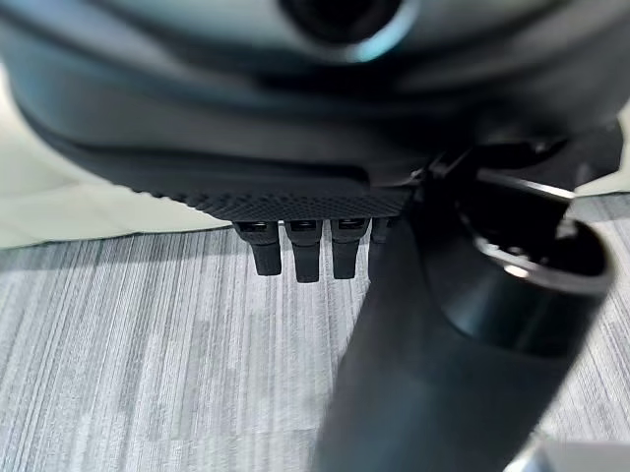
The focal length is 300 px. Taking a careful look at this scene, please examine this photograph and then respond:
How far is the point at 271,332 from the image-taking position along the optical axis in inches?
26.18

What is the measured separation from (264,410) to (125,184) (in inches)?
25.32

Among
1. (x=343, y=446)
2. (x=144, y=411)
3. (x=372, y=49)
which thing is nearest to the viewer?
(x=372, y=49)

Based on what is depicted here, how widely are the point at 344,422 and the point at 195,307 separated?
2.270ft

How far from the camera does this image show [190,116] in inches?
2.02

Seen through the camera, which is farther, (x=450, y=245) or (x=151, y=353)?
(x=151, y=353)

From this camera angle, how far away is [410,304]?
2.53 inches

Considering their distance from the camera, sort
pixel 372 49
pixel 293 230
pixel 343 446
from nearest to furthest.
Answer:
pixel 372 49 → pixel 343 446 → pixel 293 230

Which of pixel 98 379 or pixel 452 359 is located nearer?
pixel 452 359

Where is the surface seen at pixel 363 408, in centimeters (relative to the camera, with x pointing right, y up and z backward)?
(1.0, -4.5, -8.3)

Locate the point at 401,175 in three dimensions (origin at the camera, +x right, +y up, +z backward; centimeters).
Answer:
(1.5, 1.6, -6.4)

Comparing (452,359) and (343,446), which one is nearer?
(452,359)

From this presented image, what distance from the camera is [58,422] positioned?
0.617m

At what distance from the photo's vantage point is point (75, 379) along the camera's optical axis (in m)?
0.649

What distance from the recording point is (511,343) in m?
0.055

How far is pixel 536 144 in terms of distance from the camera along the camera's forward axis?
0.192ft

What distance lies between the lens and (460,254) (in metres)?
0.057

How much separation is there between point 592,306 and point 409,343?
3.3 cm

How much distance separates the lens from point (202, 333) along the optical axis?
2.217 ft

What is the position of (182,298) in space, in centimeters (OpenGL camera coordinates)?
(-34.9, -12.1, -71.1)

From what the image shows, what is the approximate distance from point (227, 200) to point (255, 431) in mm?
646

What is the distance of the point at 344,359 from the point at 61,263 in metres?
0.965

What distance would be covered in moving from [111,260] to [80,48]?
2.906 feet
